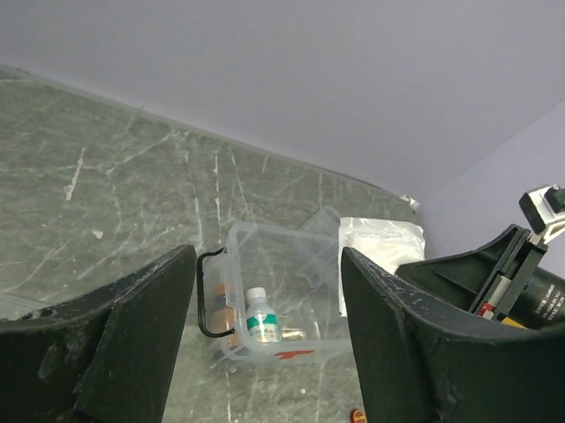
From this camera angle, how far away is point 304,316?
22.53 inches

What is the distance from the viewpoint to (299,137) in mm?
773

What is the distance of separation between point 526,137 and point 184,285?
950mm

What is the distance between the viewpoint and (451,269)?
345 mm

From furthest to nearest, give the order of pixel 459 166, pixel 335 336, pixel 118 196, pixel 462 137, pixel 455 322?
pixel 459 166
pixel 462 137
pixel 335 336
pixel 118 196
pixel 455 322

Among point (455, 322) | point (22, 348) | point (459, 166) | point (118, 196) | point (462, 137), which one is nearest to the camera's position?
point (22, 348)

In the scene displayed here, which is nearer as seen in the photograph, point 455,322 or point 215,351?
point 455,322

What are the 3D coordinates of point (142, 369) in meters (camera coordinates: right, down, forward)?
(-0.039, 0.044, 0.097)

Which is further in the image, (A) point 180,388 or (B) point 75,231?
(B) point 75,231

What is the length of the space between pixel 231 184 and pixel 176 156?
113mm

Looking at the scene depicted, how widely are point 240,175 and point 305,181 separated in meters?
0.168

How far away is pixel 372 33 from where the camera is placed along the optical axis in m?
0.592

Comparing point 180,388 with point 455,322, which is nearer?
point 455,322

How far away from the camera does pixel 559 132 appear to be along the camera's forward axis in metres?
0.762

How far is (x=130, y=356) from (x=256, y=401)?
420 mm

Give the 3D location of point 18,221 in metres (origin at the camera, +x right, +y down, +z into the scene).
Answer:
(-0.326, 0.010, 0.425)

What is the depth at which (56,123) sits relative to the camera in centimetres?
53.3

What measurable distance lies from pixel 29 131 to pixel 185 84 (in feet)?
0.854

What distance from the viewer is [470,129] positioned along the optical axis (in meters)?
0.814

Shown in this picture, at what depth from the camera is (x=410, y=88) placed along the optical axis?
699 mm

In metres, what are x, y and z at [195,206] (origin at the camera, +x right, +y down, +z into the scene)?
(-0.145, -0.012, 0.585)

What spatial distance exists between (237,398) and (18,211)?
366 mm

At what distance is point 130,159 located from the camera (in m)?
0.568
